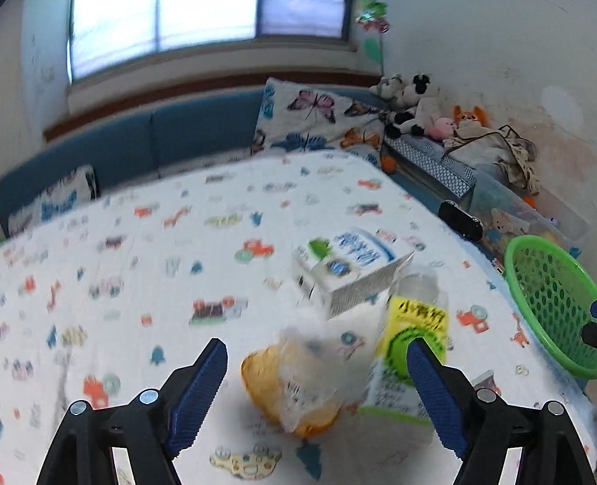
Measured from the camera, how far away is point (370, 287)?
0.796 feet

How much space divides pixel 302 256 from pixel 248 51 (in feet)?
5.94

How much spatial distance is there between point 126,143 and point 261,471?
49.14 inches

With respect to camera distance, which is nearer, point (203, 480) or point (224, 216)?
point (203, 480)

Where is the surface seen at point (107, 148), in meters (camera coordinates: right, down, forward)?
(-0.842, -0.436, 0.932)

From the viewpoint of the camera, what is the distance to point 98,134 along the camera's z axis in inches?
35.10

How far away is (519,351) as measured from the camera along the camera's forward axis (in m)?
0.20

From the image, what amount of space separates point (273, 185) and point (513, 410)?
42.3 centimetres

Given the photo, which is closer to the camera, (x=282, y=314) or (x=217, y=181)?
(x=282, y=314)

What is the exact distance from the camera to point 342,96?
45.51 inches

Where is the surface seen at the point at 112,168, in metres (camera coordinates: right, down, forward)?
(-0.826, -0.351, 0.978)

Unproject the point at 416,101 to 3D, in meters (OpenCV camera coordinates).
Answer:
(0.548, -0.692, 1.093)

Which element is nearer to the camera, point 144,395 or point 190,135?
point 144,395

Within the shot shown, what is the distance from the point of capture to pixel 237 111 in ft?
3.47

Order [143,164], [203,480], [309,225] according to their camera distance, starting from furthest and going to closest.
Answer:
1. [143,164]
2. [309,225]
3. [203,480]

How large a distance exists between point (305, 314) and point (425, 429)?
0.15 metres

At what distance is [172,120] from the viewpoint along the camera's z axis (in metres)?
0.99

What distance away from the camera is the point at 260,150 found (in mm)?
1096

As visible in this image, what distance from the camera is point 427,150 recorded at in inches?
41.37

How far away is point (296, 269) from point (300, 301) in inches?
1.23

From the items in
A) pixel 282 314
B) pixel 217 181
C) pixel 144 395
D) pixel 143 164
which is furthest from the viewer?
pixel 143 164

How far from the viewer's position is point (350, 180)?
455 millimetres

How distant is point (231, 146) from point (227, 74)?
55.3 centimetres
